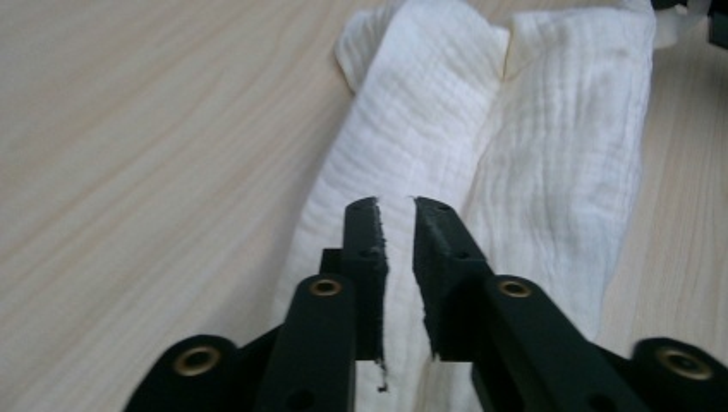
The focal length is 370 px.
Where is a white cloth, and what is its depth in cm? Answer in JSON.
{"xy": [491, 127], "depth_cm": 19.2}
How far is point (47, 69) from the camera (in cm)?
21.8
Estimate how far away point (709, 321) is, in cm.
18.9
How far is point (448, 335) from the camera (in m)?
0.08
